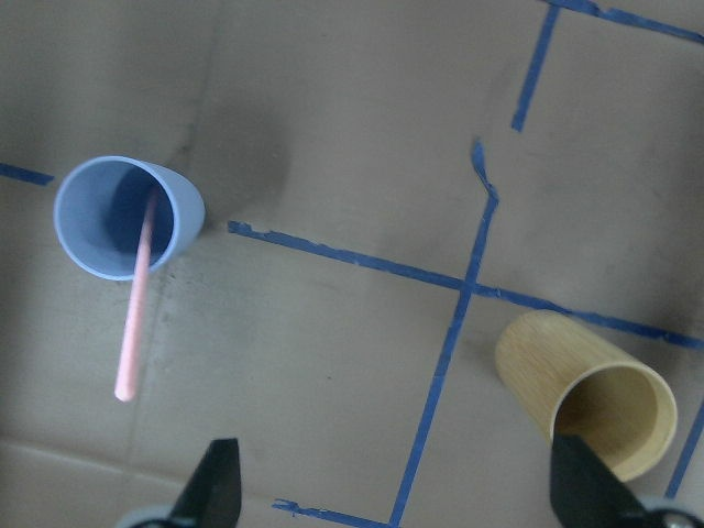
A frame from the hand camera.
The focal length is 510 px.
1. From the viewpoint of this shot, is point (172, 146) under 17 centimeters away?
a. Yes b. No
b
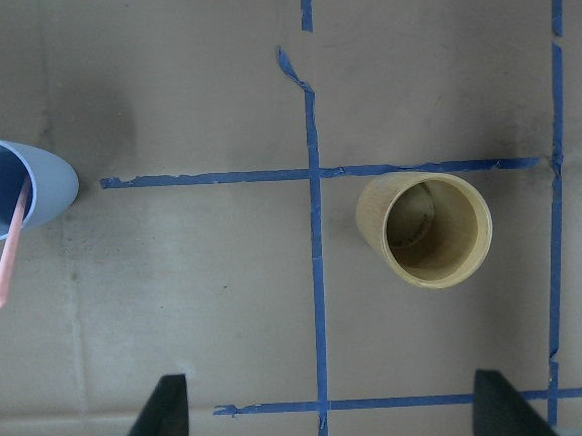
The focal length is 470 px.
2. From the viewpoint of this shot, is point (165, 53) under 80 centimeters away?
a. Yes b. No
a
